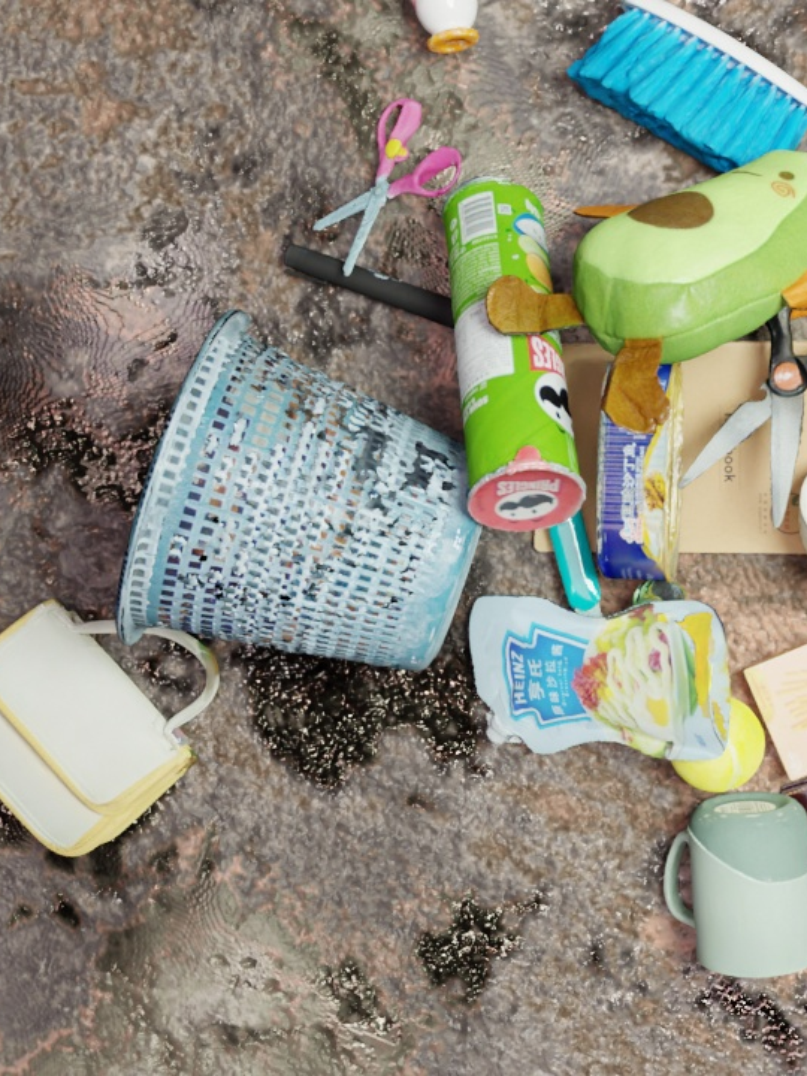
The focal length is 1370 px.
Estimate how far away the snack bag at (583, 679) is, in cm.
92.7
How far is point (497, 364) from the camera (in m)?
0.837
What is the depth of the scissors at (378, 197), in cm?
94.2
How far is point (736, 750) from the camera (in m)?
0.900
